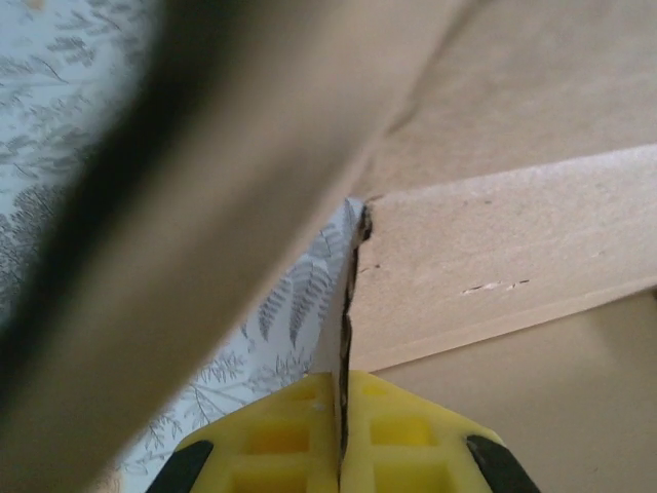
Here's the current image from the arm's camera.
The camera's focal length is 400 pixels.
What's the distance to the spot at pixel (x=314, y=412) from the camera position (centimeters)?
Close to 7.2 centimeters.
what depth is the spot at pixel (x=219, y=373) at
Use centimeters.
Approximately 24.2 centimeters.
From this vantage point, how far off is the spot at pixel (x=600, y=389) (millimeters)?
The spot at pixel (x=600, y=389) sits about 262 millimeters away.
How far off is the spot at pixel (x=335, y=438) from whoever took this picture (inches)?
Approximately 2.5 inches.
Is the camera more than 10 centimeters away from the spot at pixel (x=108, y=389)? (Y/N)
Y
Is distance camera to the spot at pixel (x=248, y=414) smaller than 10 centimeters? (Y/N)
Y
